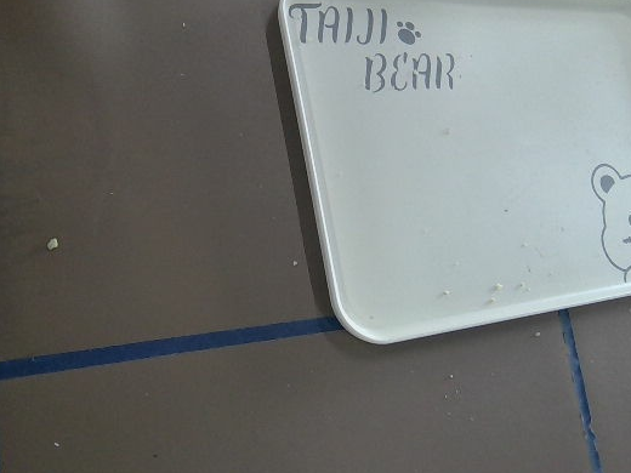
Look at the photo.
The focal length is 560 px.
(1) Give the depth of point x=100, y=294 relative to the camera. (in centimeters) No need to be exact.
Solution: 32 centimeters
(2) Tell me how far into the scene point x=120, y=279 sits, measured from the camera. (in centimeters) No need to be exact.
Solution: 32 centimeters
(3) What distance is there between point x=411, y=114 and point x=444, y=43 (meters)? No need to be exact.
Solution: 0.07 meters
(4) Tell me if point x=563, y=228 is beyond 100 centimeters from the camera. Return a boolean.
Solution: false
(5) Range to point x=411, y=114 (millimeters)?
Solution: 426 millimeters
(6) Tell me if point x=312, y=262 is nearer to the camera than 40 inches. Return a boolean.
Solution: true
